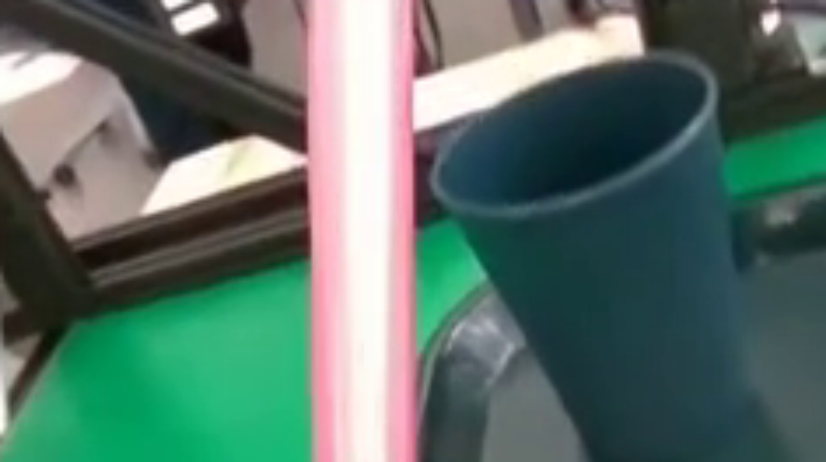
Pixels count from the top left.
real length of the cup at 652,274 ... 12 centimeters.
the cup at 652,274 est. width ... 7 centimeters.
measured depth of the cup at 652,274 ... 31 centimeters.
